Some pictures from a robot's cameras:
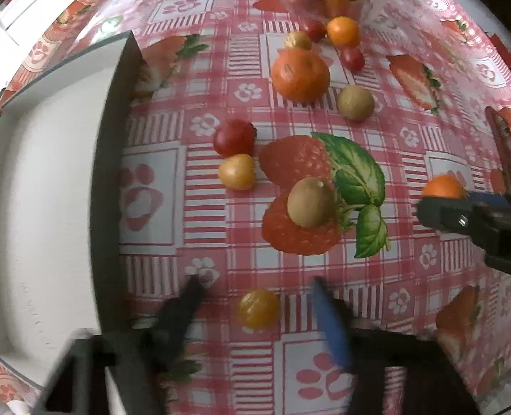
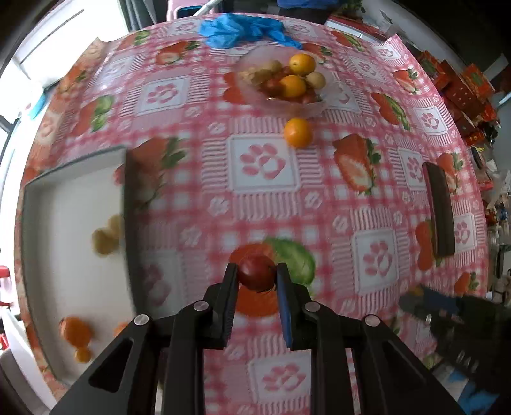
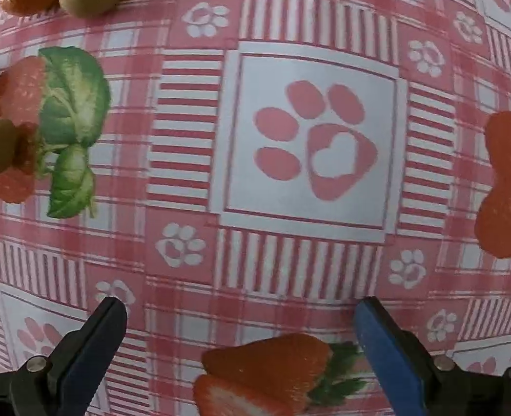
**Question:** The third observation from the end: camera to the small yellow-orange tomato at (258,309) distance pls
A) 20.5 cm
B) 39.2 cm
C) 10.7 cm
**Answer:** C

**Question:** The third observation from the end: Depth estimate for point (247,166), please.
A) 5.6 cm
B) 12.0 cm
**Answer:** B

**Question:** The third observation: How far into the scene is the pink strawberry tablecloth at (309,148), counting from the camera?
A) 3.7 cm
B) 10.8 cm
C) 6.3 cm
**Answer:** B

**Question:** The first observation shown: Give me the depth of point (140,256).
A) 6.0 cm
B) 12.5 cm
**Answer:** B

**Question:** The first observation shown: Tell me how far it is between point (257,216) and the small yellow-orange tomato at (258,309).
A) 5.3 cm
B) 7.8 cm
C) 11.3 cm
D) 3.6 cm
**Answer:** A

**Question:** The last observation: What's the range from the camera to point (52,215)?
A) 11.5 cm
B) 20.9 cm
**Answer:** A

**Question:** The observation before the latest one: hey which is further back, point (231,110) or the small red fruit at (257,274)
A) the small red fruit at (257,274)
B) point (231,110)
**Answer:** B

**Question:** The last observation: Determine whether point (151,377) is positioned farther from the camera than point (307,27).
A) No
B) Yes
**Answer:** B

